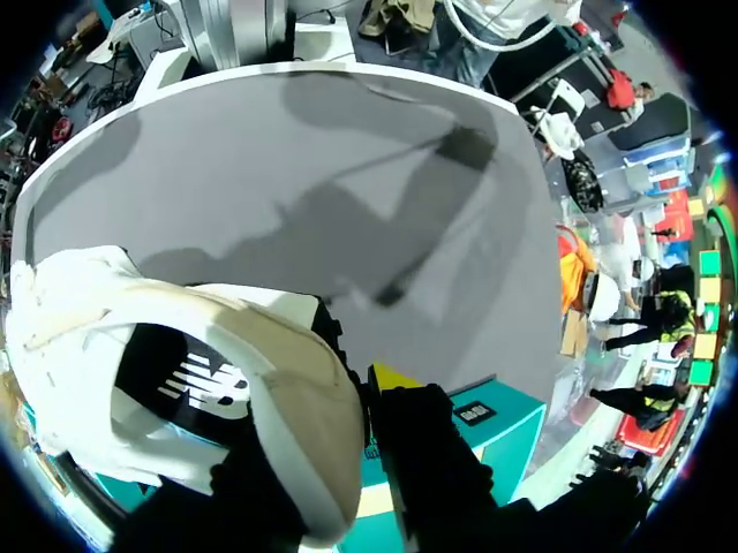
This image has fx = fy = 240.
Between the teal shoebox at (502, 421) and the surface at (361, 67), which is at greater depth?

The surface at (361, 67), it's more distant.

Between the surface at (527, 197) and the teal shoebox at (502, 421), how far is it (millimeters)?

approx 456 millimetres

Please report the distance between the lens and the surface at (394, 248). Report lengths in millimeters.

Depth: 354 millimetres.

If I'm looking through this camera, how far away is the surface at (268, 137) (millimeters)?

Approximately 313 millimetres.

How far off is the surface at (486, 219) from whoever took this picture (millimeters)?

It's roughly 398 millimetres from the lens.

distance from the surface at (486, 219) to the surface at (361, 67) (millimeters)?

~390 millimetres

